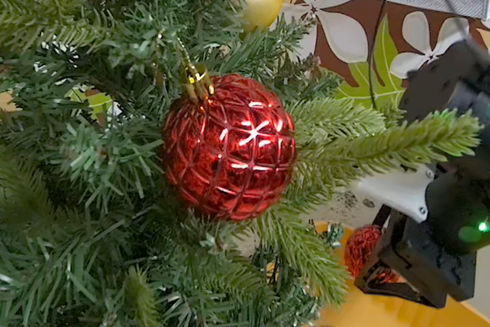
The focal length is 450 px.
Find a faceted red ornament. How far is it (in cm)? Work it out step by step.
Position in the image: (228, 138)
Opposite edges: (171, 184), (289, 116)
Span in pixels = √((289 - 171)² + (184 - 116)²) = 136 px
True span ≈ 5.0 cm
Depth = focal length · true span / span in pixels = 450 · 5.0 / 136 = 16.5 cm
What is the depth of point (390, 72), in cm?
82.0
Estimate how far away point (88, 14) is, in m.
0.193
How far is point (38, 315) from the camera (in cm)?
17.8
